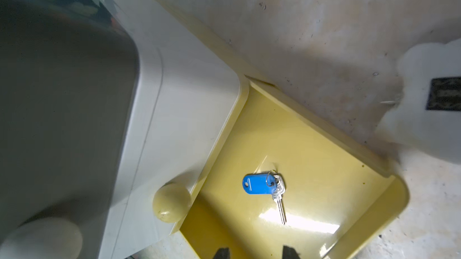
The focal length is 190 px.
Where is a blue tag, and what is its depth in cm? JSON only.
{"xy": [259, 184], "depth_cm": 22.7}
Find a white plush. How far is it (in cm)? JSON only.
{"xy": [453, 103], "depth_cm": 10.4}
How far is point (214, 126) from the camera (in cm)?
14.5
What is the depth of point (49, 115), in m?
0.072
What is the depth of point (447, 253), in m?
0.142
